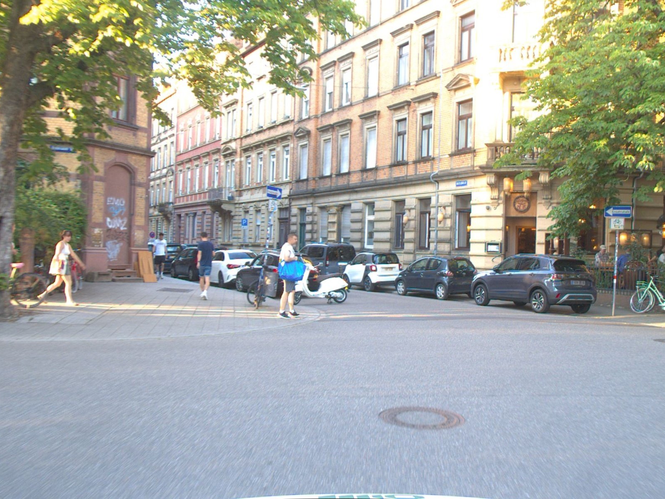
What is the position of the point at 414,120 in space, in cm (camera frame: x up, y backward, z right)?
(564, -3078, 377)

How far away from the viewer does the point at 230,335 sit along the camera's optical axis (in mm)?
12271

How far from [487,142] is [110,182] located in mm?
14180

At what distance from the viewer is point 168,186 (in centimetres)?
6796

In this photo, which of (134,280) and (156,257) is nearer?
(134,280)

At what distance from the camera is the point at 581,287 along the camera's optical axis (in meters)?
18.5

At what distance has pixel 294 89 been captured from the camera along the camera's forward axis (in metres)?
13.6

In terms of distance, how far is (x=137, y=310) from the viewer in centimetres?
1527

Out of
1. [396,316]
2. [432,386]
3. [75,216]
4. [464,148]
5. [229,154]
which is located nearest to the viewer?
[432,386]

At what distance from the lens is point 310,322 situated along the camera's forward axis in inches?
586

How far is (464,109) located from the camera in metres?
28.1

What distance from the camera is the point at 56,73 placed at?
13.4 m

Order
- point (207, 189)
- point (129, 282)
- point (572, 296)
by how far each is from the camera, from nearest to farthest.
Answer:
point (572, 296)
point (129, 282)
point (207, 189)

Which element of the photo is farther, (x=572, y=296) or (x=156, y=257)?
(x=156, y=257)

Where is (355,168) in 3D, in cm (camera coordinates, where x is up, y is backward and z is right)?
(408, -3540, 119)

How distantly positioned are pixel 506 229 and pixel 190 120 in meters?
42.3

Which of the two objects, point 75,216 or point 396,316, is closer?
point 396,316

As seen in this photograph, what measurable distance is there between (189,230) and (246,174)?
14.5m

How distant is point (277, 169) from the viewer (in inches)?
1746

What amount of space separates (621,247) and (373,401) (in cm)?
1616

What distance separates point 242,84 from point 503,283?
36.8 feet

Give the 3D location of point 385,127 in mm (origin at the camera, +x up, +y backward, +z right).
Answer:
(5680, -32862, 2613)

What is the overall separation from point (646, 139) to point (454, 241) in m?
13.7
